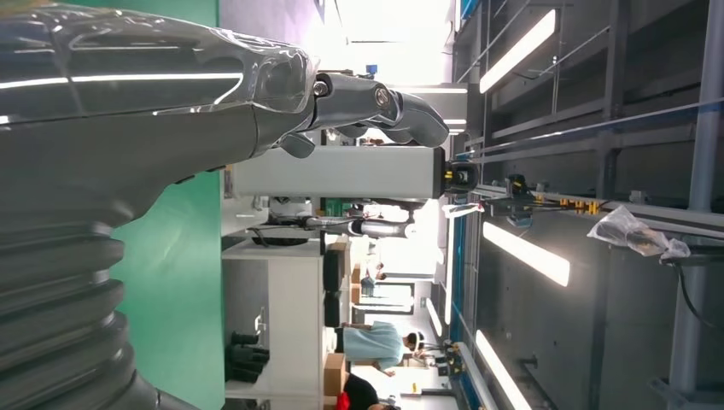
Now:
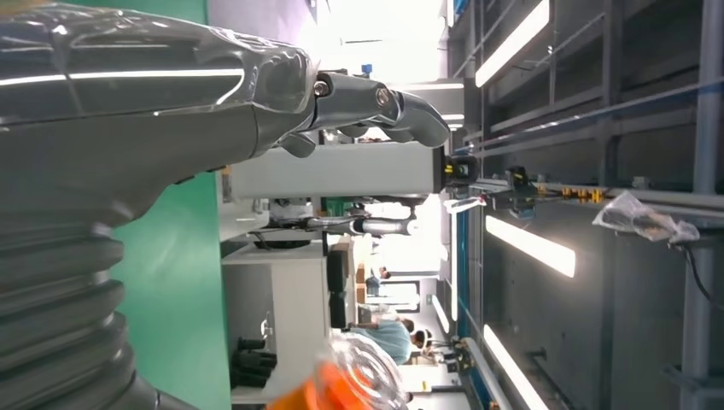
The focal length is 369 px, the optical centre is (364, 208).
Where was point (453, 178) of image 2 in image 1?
[453, 185]
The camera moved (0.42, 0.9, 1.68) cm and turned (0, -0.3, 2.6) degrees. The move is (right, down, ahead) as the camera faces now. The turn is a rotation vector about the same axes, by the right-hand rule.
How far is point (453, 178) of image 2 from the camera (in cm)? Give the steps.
In image 1: (453, 185)
Lens distortion: small
With the camera's turn undone = (453, 185) rotated by (0, 0.3, -2.6) degrees = (454, 181)
Parallax in y = 181 − 178 = 3 px, too small to triangulate
Estimated depth ≈ 189.8 cm
